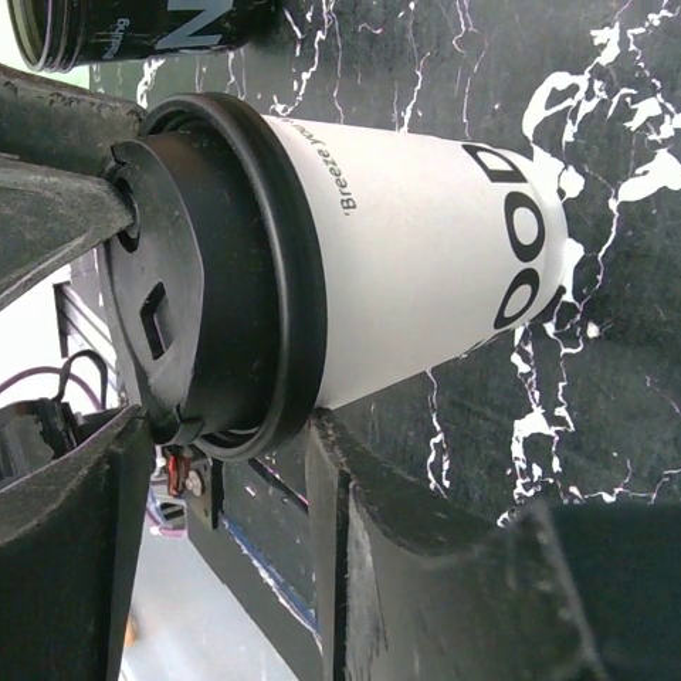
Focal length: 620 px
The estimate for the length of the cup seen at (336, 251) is 4.5 inches.
